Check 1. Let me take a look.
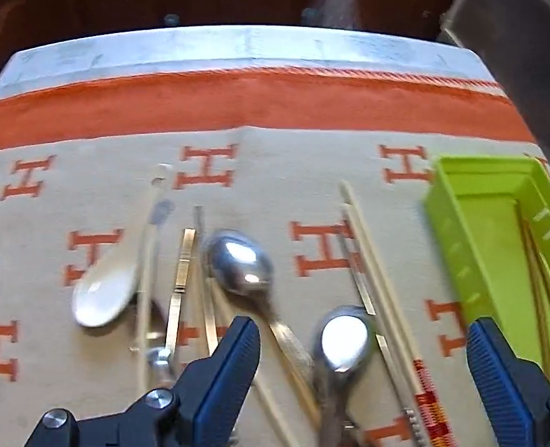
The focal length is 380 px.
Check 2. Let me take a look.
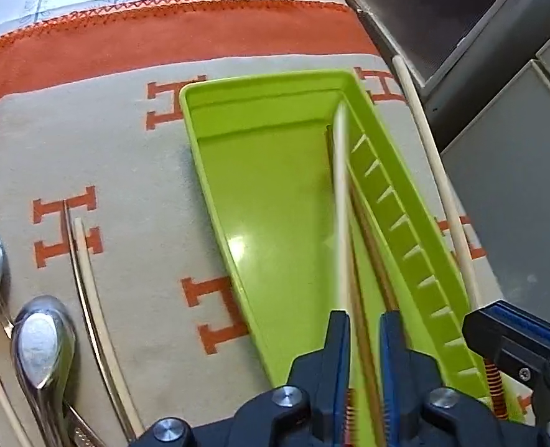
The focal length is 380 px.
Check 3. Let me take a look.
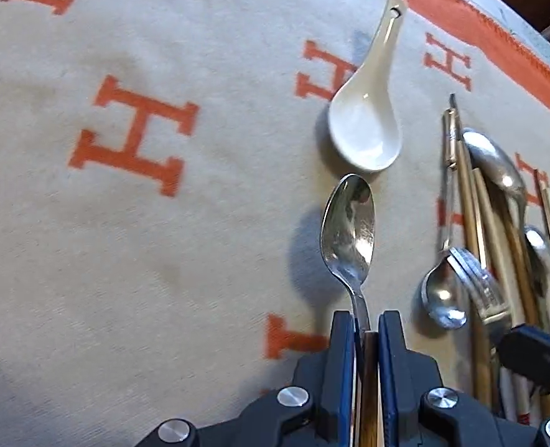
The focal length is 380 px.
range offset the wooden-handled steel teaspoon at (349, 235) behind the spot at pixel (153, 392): 0.9 in
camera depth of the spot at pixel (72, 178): 5.1 in
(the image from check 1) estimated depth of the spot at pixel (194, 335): 9.3 in
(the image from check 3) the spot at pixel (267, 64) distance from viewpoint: 7.0 in
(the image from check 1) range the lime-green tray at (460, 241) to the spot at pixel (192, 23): 35.2 in
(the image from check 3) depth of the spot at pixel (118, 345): 4.6 in
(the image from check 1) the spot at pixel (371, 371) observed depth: 8.9 in
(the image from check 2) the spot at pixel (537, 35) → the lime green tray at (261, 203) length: 21.3 in
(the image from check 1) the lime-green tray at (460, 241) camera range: 9.5 in
